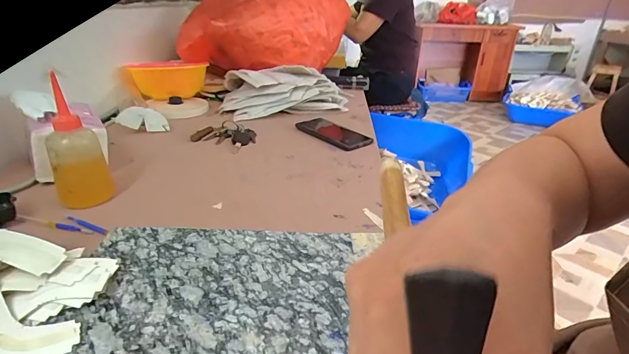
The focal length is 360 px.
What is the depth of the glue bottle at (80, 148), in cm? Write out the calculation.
Edges: (50, 72), (97, 206)
Real size ~ 18.1 cm
Size in pixels = sqrt((97 - 50)**2 + (206 - 72)**2) = 142 px
Depth = focal length * real size / size in pixels = 360 * 18.1 / 142 = 45.9 cm
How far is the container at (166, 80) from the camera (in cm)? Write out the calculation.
Edges: (126, 70), (208, 64)
Real size ~ 21.0 cm
Size in pixels = sqrt((208 - 126)**2 + (70 - 64)**2) = 82 px
Depth = focal length * real size / size in pixels = 360 * 21.0 / 82 = 92.2 cm
